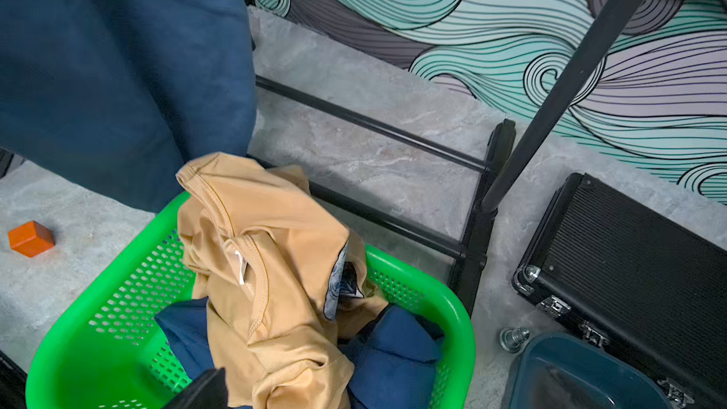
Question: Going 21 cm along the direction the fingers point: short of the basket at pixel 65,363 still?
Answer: no

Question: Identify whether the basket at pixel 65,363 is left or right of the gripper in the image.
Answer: left

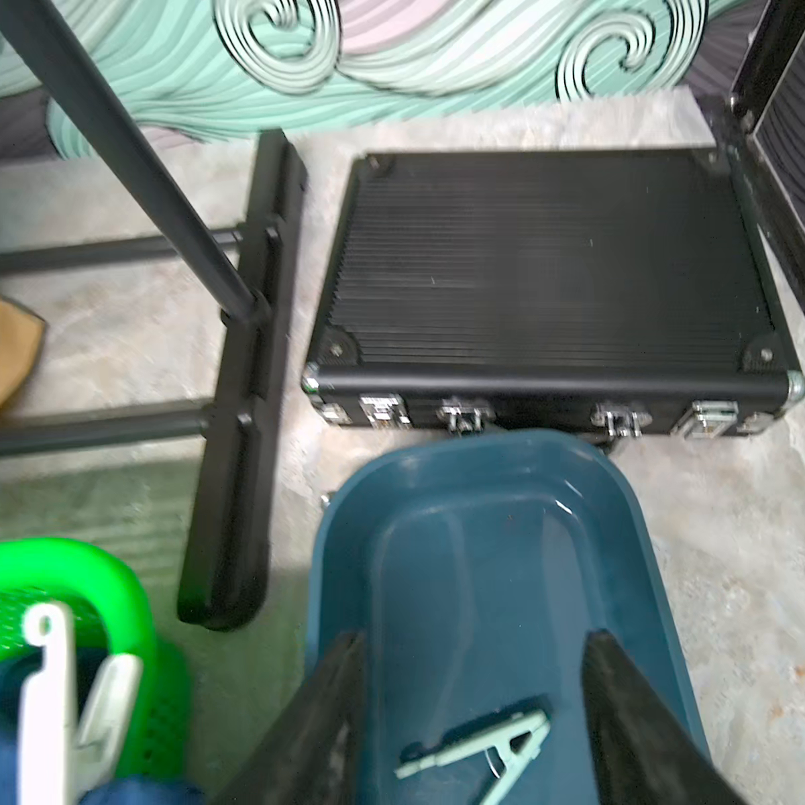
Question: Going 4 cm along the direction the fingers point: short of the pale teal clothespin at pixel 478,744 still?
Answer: yes

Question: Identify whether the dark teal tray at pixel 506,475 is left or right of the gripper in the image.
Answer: right

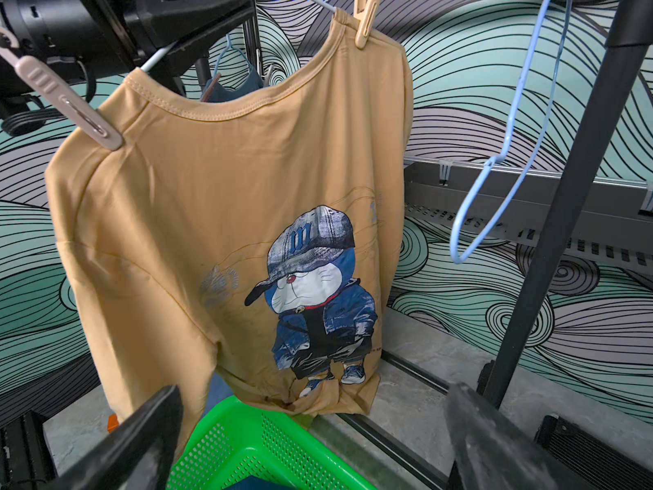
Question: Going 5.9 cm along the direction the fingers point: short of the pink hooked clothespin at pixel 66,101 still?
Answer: yes

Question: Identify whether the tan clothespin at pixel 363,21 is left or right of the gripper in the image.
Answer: right

